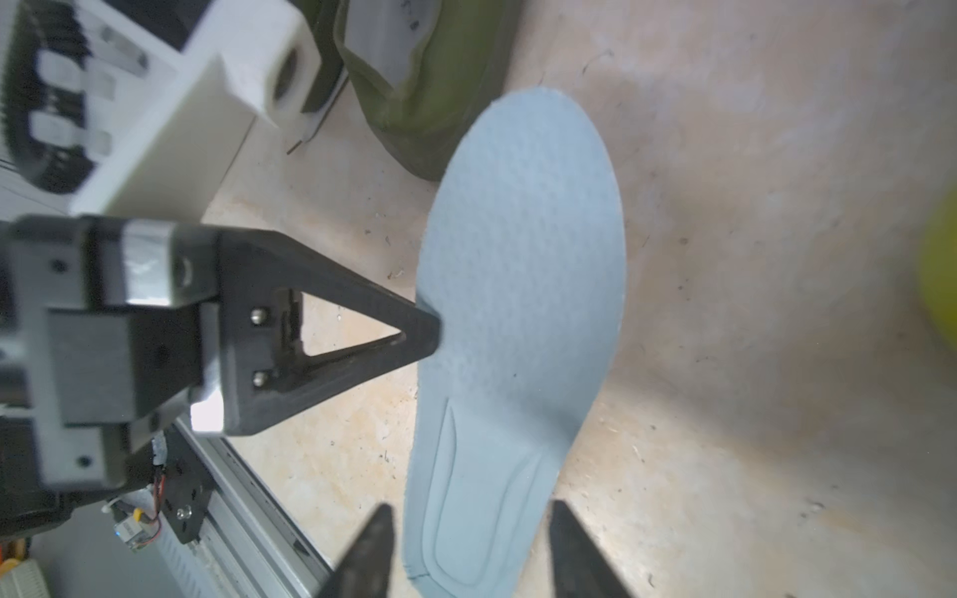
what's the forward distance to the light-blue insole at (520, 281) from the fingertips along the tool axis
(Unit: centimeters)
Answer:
5.2 centimeters
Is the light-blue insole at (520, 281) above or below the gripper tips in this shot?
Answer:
above
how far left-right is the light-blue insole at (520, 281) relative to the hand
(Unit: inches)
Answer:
0.6 inches right
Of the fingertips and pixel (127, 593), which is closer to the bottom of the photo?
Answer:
pixel (127, 593)
